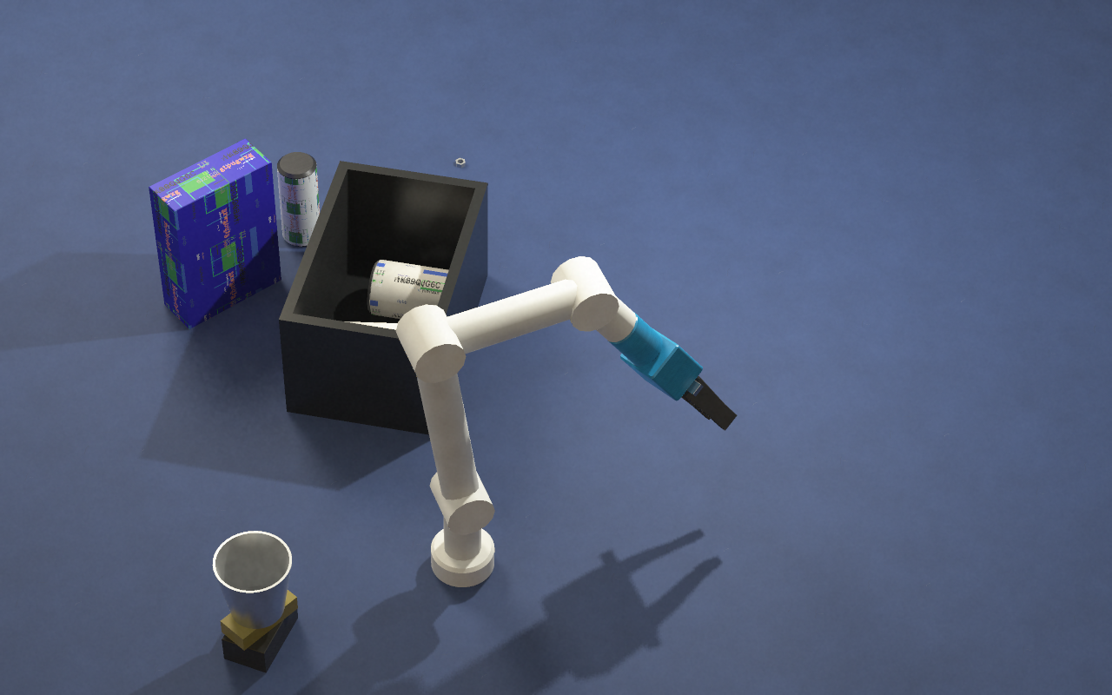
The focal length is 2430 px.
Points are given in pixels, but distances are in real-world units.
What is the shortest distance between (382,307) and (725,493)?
52.3cm

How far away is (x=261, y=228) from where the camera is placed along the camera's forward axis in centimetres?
320.3

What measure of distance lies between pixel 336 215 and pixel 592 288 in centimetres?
55.3

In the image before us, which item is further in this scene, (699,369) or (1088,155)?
(1088,155)

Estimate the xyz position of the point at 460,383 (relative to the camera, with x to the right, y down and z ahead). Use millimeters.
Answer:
(-124, 47, 3171)

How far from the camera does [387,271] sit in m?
3.202

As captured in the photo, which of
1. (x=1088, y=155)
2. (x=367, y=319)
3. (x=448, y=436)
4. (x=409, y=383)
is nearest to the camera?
(x=448, y=436)

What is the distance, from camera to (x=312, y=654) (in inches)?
112.80

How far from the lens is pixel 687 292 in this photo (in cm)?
329.6

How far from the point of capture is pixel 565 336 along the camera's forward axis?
10.608 feet

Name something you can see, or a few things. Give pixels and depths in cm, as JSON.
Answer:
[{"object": "cup", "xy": [254, 577], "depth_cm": 284.4}]

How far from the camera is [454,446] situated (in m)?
2.767

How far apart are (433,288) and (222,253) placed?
27.9 centimetres

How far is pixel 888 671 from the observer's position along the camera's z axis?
2.866 meters

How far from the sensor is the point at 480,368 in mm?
3190

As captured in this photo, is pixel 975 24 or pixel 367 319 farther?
pixel 975 24

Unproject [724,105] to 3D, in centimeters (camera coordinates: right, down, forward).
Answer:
(24.8, -35.5, 356.5)

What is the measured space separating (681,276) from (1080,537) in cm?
65.6
